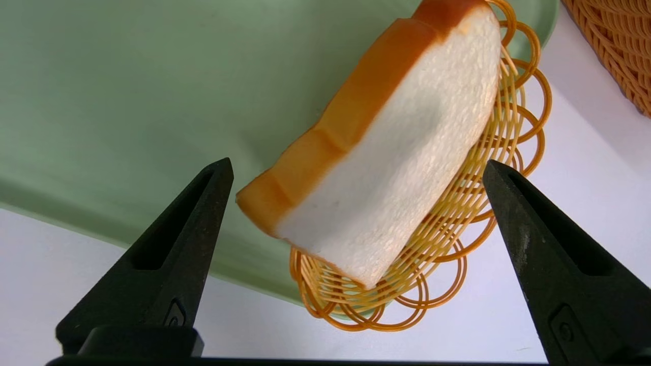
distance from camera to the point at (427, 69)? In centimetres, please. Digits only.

12.3

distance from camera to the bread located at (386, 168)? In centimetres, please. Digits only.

13.4

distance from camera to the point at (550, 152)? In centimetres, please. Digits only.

26.8

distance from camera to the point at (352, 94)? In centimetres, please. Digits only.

11.6

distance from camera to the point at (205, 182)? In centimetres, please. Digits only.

10.3

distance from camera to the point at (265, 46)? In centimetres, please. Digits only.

17.4

